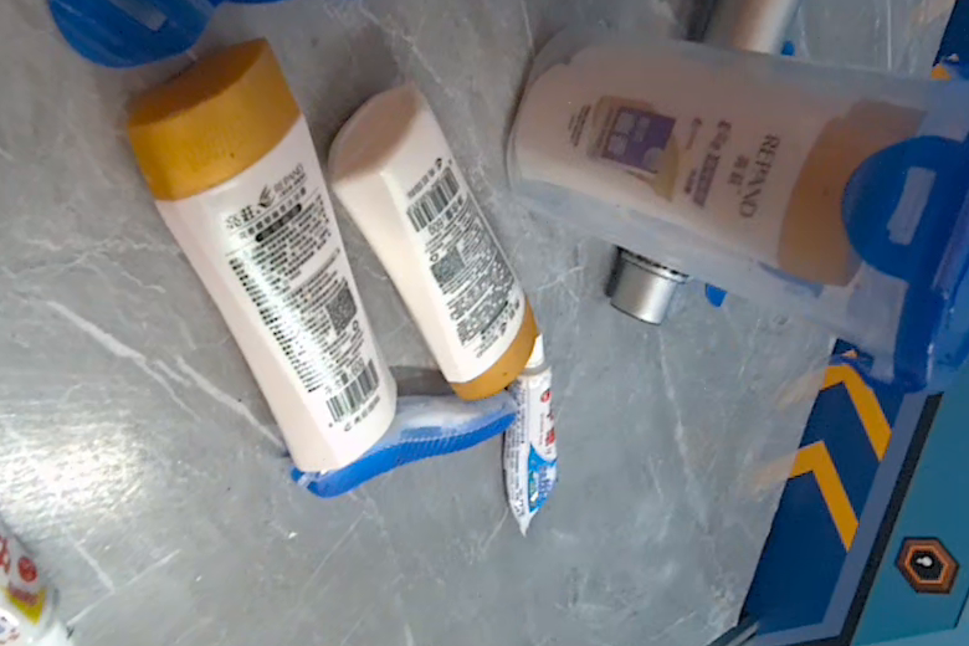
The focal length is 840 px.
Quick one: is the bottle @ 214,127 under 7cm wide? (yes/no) yes
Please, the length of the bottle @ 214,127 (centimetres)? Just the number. 11.6
